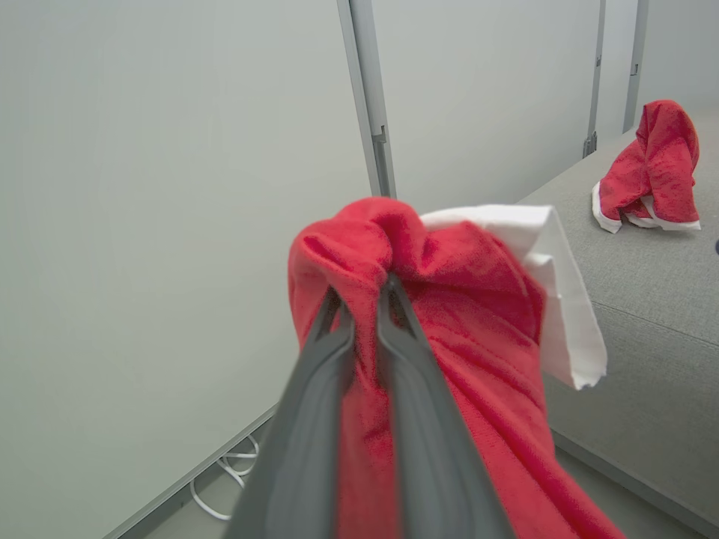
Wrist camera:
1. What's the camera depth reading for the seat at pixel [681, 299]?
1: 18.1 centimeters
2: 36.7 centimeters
2
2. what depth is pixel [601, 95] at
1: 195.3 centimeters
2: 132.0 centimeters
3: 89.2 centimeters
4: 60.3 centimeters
2
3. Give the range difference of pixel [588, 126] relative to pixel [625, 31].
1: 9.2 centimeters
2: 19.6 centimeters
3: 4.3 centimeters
2
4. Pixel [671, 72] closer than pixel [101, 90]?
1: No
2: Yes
1
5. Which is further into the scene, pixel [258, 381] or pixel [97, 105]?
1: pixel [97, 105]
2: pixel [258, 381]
2
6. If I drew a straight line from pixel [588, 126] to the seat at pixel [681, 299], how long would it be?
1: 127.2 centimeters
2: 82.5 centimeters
1
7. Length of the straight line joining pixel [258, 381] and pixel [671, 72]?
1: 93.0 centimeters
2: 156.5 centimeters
2
